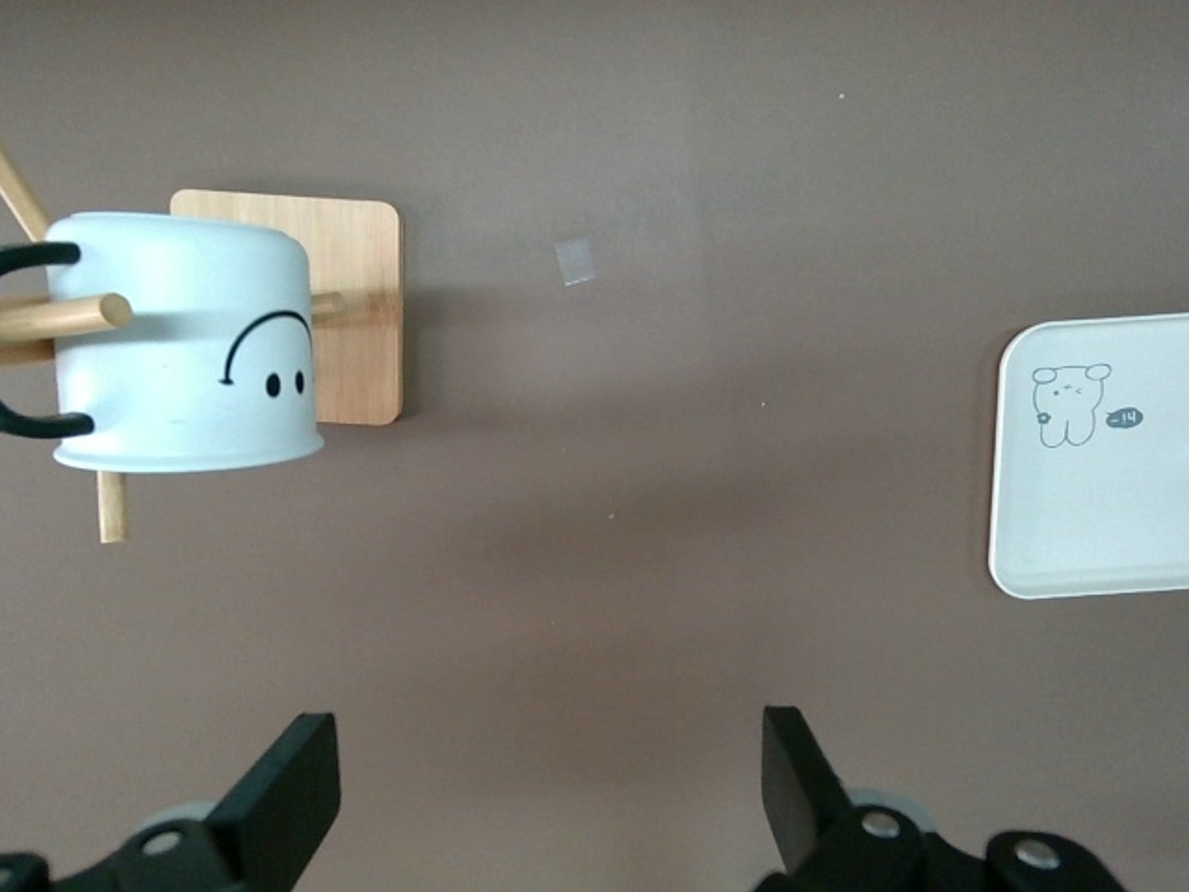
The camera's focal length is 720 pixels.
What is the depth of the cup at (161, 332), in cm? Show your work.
Real span ~ 8.3 cm
Edges: (161, 216), (161, 471)
Apparent span = 471 - 216 = 255 px
Depth = focal length * real span / apparent span = 720 * 8.3 / 255 = 23.4 cm
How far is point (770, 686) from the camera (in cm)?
59.4
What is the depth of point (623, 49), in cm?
48.8
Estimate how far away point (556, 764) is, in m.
0.610
